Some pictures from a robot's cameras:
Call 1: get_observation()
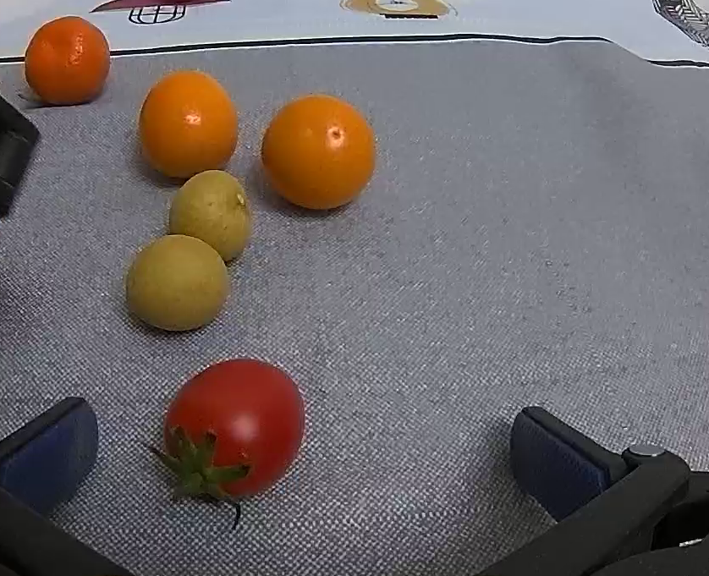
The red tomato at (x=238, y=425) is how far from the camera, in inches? 5.0 inches
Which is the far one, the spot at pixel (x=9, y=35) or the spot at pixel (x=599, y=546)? The spot at pixel (x=9, y=35)
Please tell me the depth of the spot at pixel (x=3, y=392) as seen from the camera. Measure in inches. 5.8 inches
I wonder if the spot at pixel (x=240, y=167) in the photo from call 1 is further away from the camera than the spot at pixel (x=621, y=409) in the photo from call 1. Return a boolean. True
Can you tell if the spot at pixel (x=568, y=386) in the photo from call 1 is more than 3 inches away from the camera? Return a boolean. True
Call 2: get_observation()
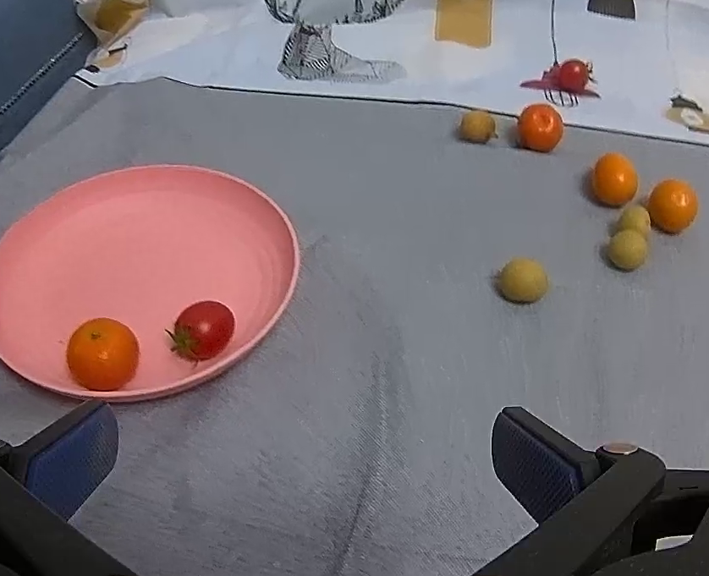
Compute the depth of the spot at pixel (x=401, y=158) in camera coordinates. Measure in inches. 19.3 inches
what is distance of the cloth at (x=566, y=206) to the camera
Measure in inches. 17.8 inches
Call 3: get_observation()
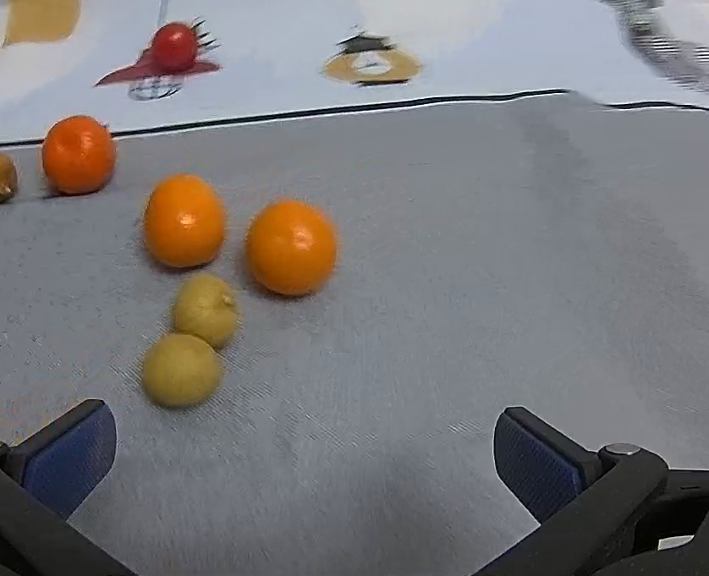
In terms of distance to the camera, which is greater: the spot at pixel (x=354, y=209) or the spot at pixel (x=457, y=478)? The spot at pixel (x=354, y=209)
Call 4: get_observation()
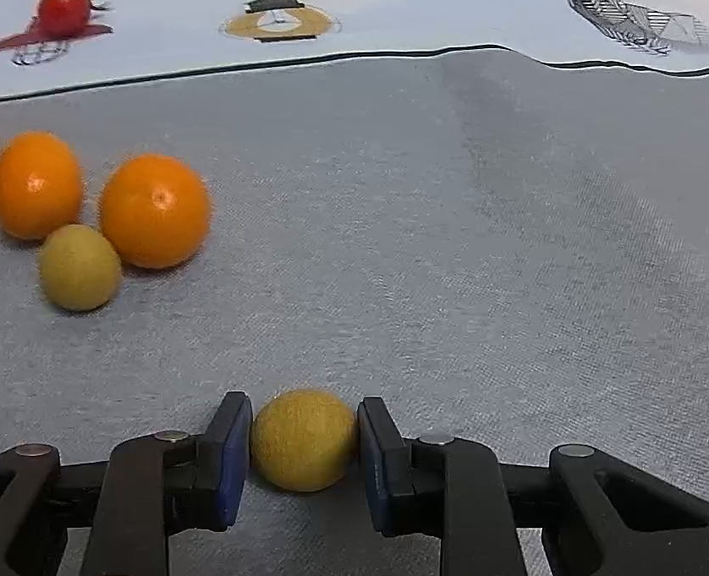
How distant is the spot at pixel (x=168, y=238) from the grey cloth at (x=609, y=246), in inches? 6.3 inches
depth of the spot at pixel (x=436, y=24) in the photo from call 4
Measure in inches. 13.6 inches
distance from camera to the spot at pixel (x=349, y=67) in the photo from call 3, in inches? 15.0 inches
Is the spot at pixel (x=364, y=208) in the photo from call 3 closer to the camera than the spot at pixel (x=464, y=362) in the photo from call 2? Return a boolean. True
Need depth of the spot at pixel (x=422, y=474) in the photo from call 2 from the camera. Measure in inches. 11.7 inches
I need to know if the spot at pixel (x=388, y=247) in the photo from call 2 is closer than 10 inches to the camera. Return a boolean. False
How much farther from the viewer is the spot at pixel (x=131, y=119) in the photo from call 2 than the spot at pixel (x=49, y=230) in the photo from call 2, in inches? 4.9 inches
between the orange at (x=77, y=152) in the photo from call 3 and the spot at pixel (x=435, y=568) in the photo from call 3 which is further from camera The orange at (x=77, y=152) in the photo from call 3
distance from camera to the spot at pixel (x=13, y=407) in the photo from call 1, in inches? 5.7 inches
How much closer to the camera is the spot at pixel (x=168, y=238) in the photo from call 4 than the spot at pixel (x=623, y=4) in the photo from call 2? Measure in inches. 16.9 inches
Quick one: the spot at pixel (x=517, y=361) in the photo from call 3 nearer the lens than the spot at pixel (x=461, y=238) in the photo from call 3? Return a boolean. True
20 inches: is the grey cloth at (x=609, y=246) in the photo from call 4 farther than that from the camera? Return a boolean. False
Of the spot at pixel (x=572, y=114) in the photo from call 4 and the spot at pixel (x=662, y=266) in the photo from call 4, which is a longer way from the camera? The spot at pixel (x=572, y=114) in the photo from call 4
